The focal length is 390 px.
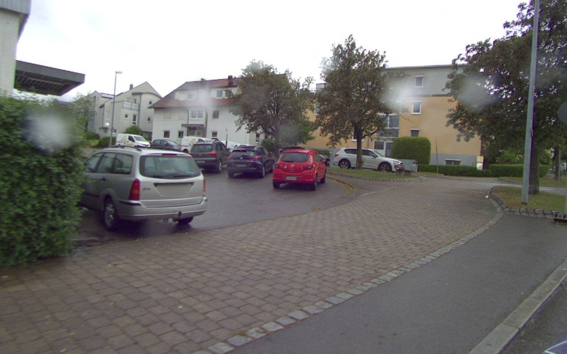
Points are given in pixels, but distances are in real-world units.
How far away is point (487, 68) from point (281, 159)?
795cm

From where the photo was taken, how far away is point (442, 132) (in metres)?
38.9

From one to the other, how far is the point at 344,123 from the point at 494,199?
1114 centimetres

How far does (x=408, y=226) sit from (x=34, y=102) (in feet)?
23.6

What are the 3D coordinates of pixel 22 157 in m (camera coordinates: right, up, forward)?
(-3.17, 0.23, 4.41)

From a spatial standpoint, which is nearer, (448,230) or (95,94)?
(448,230)

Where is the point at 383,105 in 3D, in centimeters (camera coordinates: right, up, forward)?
(531, 374, 2126)

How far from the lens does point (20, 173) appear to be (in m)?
4.49

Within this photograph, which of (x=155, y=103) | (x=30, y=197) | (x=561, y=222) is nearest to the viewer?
(x=30, y=197)

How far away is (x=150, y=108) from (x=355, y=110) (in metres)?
49.5

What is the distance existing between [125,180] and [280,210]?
14.7 feet

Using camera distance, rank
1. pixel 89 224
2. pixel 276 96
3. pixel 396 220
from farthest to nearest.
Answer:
pixel 276 96 → pixel 396 220 → pixel 89 224

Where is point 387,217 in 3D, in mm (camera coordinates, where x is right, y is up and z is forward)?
(2470, -932, 9568)

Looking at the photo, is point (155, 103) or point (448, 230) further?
point (155, 103)

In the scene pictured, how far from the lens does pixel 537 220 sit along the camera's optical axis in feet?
33.1

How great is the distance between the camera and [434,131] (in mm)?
39216

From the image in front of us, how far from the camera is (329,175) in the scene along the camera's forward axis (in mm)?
19639

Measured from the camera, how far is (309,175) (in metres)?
14.5

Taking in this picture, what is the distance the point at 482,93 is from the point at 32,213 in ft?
55.5

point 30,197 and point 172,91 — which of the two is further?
point 172,91

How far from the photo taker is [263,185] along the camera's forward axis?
51.6 ft

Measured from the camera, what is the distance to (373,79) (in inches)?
863

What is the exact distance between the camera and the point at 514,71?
15.0 metres
